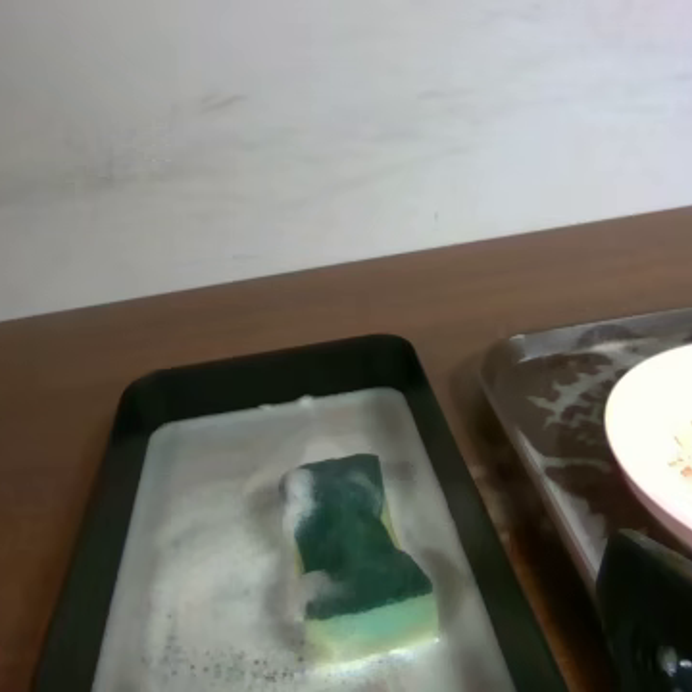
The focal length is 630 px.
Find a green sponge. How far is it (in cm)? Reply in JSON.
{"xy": [368, 598], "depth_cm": 24.8}
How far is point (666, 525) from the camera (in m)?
0.284
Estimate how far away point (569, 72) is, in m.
0.548
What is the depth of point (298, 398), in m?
0.420
